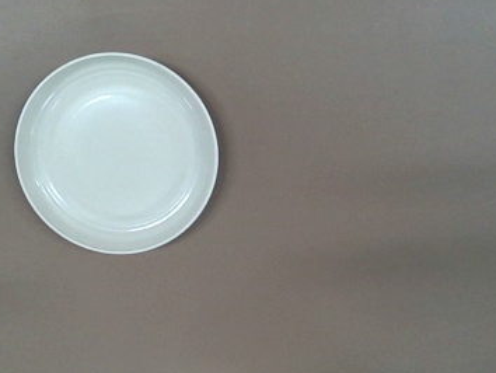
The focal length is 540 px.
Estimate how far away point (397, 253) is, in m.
0.575
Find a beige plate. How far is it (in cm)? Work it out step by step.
Location: (118, 152)
Endpoints: (14, 154), (219, 154)
Size in pixels = 219 - 14 = 205 px
Actual size ≈ 20.0 cm
Distance = focal length · actual size / size in pixels = 540 · 20.0 / 205 = 52.7 cm
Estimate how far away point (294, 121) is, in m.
0.540
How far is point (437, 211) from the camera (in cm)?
56.2
